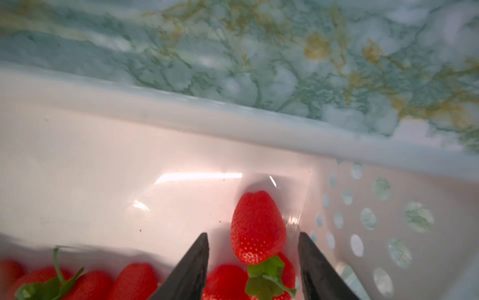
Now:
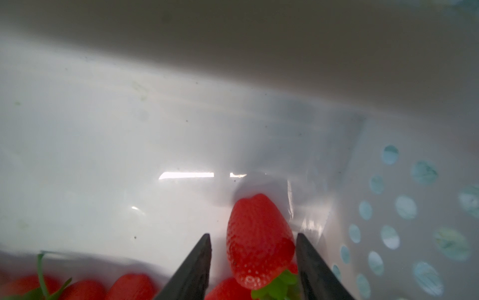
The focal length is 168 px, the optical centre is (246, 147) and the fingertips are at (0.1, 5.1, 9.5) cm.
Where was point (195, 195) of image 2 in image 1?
[194, 193]
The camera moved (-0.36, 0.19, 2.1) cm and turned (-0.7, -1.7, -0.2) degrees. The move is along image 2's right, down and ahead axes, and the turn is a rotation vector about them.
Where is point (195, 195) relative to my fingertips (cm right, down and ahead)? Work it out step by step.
Match in image 1: (194, 193)
Lens distortion: small
With the camera's turn undone = (194, 193) rotated by (0.7, 1.7, 0.2) degrees = (199, 190)
Parallax in y = 190 − 195 = -5 px, too small to triangulate
Estimated depth ≈ 10.6 cm
Right of the camera ≈ -3.2 cm
Down from the camera ≈ 2.8 cm
Offset = (right, down, depth) − fingertips = (-3.2, 2.8, 10.6) − (0.1, 5.1, 9.5) = (-3.3, -2.3, 1.1) cm
Between the fingers? no
